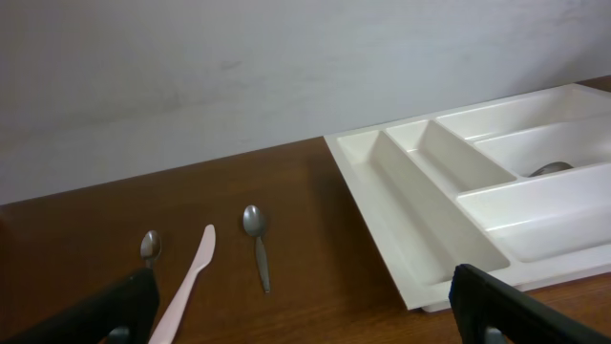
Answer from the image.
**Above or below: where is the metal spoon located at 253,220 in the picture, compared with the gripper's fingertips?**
Above.

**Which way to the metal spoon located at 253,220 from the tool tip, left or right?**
Left.

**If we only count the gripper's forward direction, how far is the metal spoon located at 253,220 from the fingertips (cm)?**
25.9 centimeters.

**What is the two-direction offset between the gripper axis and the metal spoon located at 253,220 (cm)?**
Left: 6.8 centimeters, down: 15.7 centimeters.

